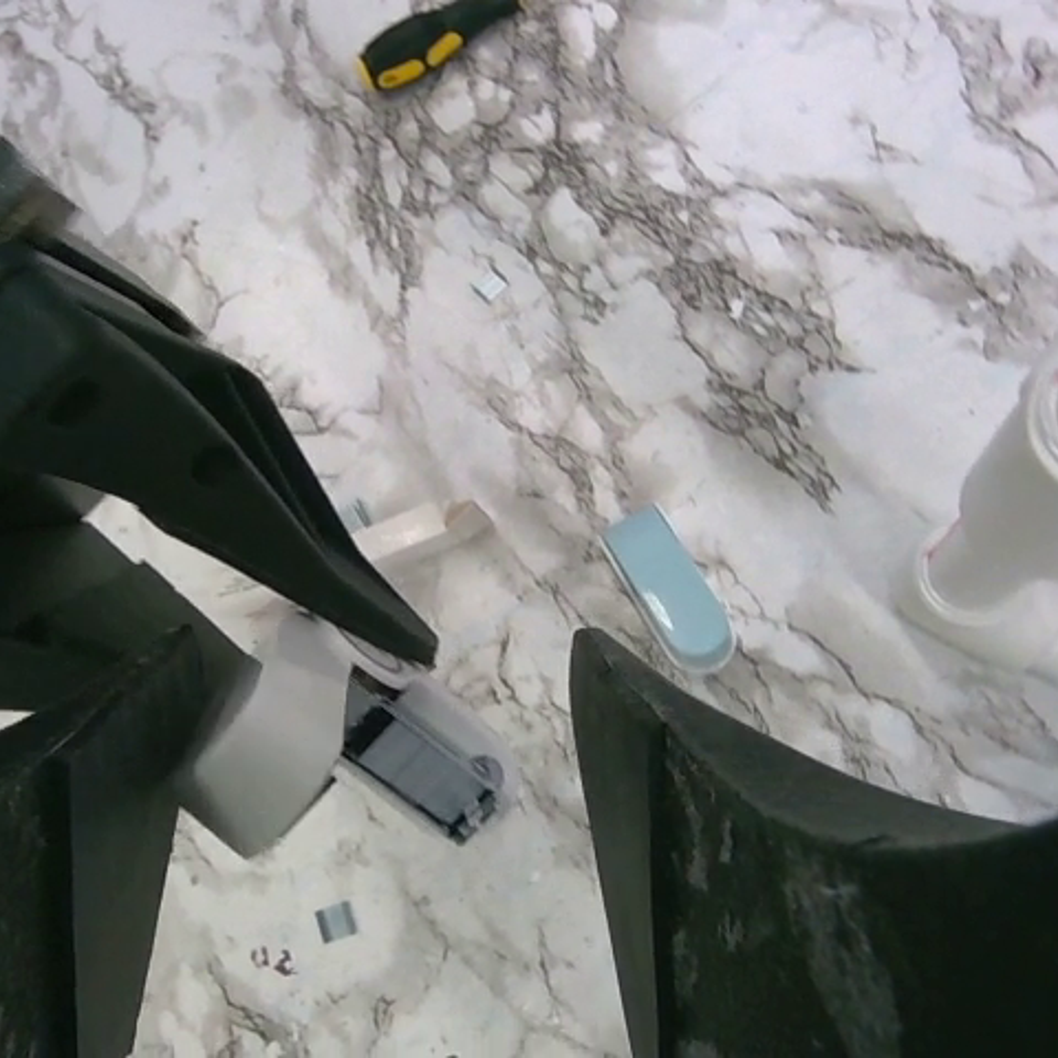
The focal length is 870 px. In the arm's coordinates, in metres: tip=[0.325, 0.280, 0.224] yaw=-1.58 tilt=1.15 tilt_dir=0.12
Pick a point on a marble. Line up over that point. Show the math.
Marble: at (787, 232)
Going straight down, the gripper lands at: (567, 711)
Offset right in the picture ≈ 0.103 m
Offset up in the picture ≈ 0.190 m
Picture right, in the arm's axes = (cos(yaw), sin(yaw)) = (cos(-1.58), sin(-1.58)) = (-0.009, -1.000)
Picture up, in the arm's axes = (-sin(yaw), cos(yaw)) = (1.000, -0.009)
Move = offset right × picture right + offset up × picture up = 0.103 × (-0.009, -1.000) + 0.190 × (1.000, -0.009) = (0.189, -0.105) m
Target = tip + move = (0.325, 0.280) + (0.189, -0.105) = (0.514, 0.175) m
Length of the move = √(0.189² + (-0.105)²) = 0.216 m
Lined up before the move (within 0.02 m)? 0.216 ≥ 0.02, so no
